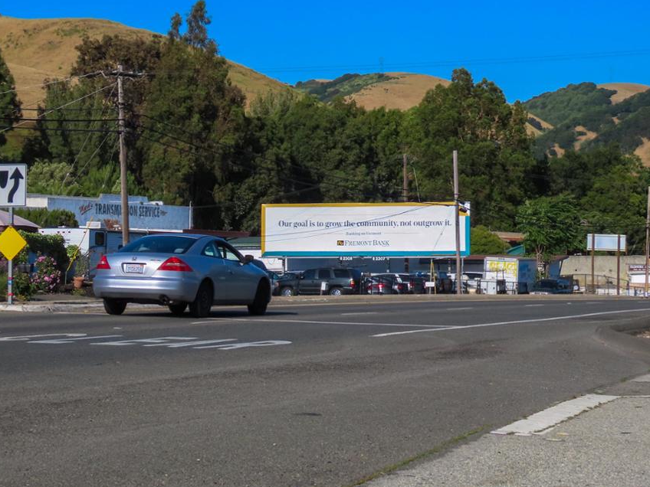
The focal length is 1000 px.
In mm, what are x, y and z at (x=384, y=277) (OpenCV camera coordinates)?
(3087, 1774, 52229)

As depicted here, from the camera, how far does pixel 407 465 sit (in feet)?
21.2

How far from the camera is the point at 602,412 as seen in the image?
350 inches

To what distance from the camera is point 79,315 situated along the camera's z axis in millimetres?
19542

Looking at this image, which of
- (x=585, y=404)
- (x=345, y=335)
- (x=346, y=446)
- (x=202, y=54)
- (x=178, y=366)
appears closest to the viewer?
(x=346, y=446)

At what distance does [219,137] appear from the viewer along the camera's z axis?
75.0 m

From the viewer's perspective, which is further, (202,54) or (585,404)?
(202,54)

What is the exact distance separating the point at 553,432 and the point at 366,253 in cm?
5796

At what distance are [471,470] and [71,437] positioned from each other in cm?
274

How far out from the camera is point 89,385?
9.39m

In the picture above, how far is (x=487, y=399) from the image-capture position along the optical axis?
9.51 metres

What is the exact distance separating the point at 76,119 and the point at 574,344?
217 ft

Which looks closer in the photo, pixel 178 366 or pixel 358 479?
pixel 358 479

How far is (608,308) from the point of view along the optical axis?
1269 inches

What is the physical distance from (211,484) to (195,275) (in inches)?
495

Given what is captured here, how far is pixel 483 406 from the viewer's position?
29.8 feet

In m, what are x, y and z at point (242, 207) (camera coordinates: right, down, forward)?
(-6.49, -2.87, 78.72)

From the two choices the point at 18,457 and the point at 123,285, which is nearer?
the point at 18,457

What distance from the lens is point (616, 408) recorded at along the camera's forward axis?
915 centimetres

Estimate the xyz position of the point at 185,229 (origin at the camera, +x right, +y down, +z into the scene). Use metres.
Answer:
(-7.92, -0.81, 56.84)

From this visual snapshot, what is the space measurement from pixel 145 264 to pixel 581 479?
12700 millimetres

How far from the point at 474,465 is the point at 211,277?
499 inches

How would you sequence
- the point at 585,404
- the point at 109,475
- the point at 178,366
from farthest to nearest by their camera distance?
1. the point at 178,366
2. the point at 585,404
3. the point at 109,475
